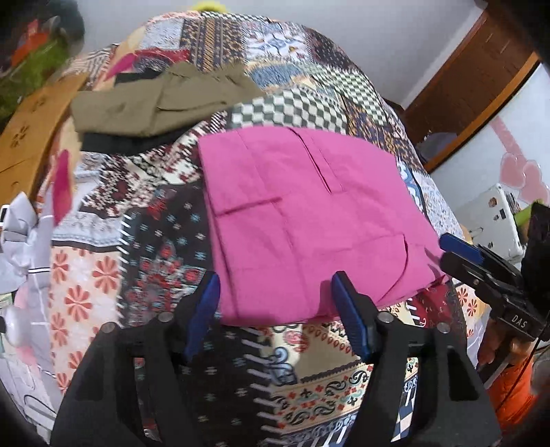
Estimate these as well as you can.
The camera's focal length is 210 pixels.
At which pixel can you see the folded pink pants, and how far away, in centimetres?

[303, 220], 15.3 cm

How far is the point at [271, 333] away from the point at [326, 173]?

14.3 cm

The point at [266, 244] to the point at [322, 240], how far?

4.0 cm

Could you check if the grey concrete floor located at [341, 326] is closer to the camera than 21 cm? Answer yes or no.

grey concrete floor not found

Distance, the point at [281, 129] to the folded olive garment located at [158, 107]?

22.7 cm

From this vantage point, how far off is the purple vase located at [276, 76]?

no purple vase visible

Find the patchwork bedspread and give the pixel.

[165, 248]

